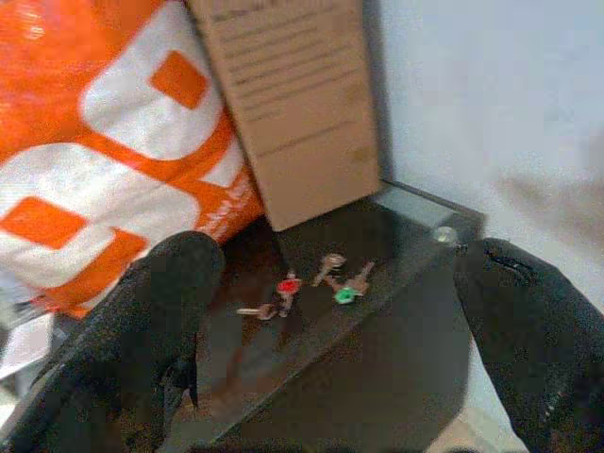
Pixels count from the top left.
depth of the keys seen at (288, 286)
=> The keys seen at (288, 286) sits about 450mm away.
Need to know if the cardboard box seen at (288, 105) is further from the camera than the point at (486, 336).
=> yes
How far does the orange bag seen at (105, 151) lie from the point of view of this shot?
=> Roughly 382mm from the viewpoint.
Depth check: is the point at (316, 310) in front of the point at (547, 308) from the camera's point of view?
=> no
distance camera the point at (50, 147)
=> About 360mm from the camera.
Hey, which is nearer the camera, the point at (447, 92) or the point at (42, 179)?
=> The point at (42, 179) is nearer the lens.
